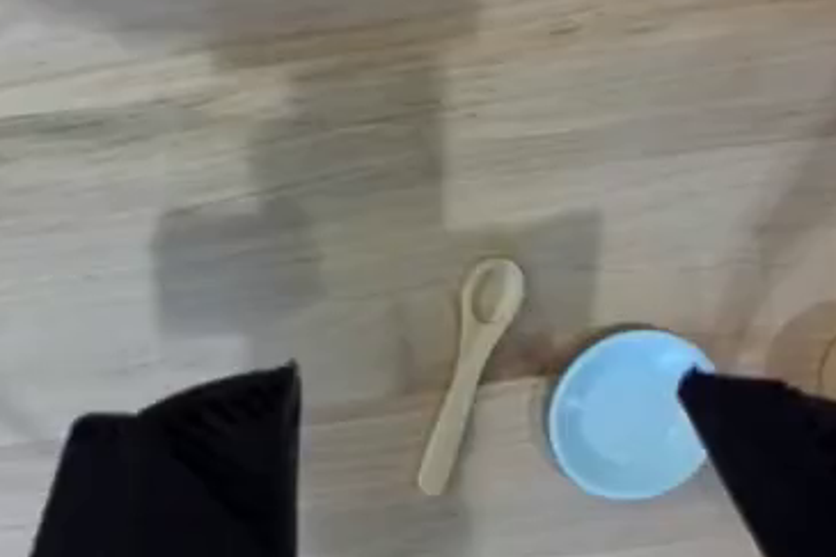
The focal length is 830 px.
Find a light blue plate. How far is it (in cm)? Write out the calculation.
Location: (624, 438)
Edges: (619, 499), (636, 330)
Apparent span = √((636 - 619)² + (499 - 330)²) = 170 px
Actual span ≈ 7.8 cm
Depth = focal length × actual span / apparent span = 830 × 7.8 / 170 = 38.1 cm
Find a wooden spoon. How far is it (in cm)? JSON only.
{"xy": [491, 294], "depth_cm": 36.1}
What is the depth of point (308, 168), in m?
0.346
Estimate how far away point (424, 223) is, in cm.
35.4
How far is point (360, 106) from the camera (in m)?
0.342
